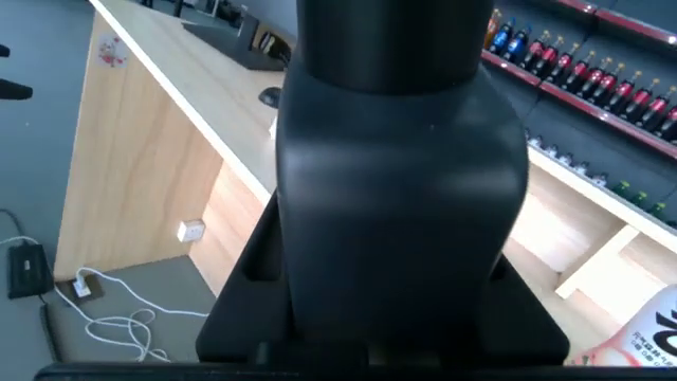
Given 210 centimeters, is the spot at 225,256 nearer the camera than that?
yes

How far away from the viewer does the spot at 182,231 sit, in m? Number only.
1.423

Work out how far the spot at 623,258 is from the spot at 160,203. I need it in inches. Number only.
53.1

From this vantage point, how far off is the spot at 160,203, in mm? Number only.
1288

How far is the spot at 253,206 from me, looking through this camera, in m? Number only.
1.310

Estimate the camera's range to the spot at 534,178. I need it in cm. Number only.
68.7

